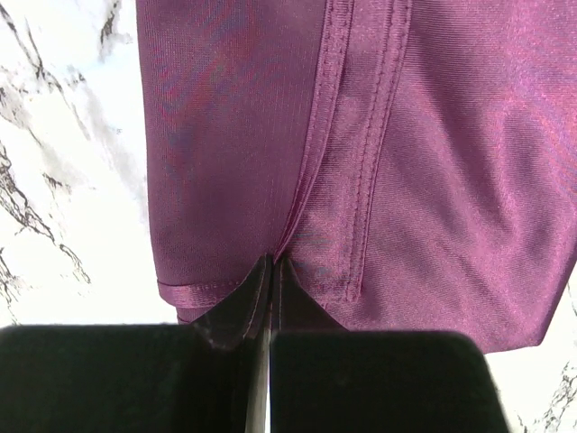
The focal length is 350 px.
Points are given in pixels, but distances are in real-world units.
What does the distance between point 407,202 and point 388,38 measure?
61 millimetres

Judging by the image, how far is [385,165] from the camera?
0.136 m

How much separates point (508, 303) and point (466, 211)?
0.167ft

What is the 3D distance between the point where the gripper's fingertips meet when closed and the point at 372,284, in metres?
0.043

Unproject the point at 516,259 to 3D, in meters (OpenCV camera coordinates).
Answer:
(0.096, 0.016, 0.149)

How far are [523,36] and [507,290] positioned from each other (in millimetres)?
101

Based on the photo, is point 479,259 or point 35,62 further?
point 479,259

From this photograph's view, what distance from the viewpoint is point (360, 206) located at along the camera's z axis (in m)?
0.142

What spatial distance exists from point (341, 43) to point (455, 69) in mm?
41

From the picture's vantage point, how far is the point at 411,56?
0.398 feet

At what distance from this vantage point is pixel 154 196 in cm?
14.2

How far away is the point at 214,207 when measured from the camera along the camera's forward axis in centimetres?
14.2

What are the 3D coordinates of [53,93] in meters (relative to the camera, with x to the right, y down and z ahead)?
(-0.087, -0.047, 0.128)

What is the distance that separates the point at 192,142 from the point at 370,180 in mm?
70

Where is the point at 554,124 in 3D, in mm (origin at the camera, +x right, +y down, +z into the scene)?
(96, -35, 127)

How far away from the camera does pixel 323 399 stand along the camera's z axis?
29 millimetres

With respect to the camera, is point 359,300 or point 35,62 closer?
point 35,62

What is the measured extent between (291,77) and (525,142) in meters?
0.090

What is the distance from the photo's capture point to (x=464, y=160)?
134mm

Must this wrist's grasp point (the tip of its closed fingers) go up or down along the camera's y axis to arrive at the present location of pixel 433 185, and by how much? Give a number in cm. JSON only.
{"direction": "up", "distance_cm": 3.3}

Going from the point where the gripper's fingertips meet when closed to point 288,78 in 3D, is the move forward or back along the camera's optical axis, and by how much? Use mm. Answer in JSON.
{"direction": "back", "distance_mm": 24}

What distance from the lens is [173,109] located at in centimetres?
12.9

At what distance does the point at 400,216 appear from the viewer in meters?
0.143

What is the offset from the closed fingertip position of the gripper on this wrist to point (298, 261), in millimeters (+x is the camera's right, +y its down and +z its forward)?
(10, -2, 0)
